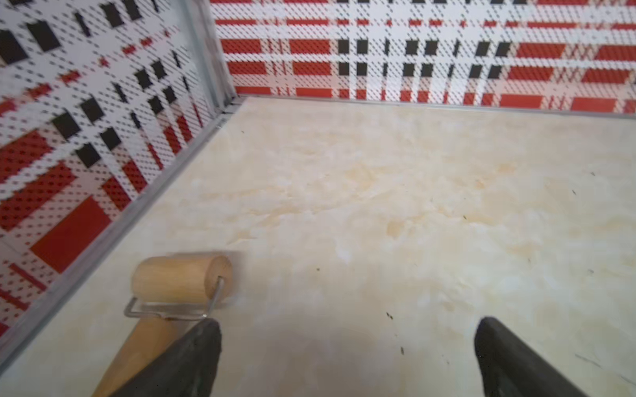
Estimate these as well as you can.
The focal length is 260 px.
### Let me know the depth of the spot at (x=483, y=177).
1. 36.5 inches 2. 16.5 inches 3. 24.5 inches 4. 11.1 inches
4

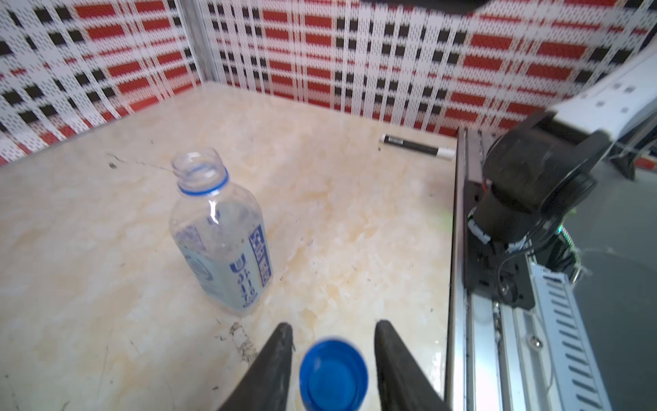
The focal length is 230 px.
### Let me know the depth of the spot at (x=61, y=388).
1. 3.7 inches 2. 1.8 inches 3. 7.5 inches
3

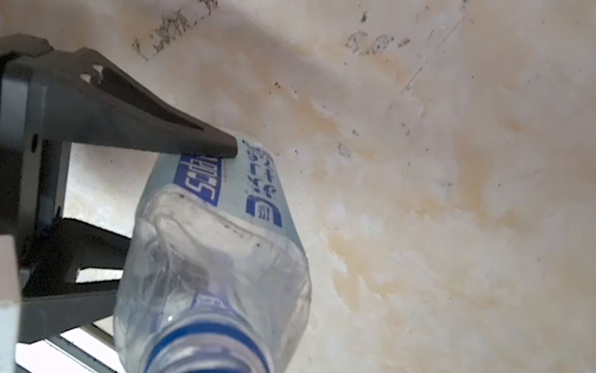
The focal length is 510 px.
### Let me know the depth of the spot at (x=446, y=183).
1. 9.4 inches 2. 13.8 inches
2

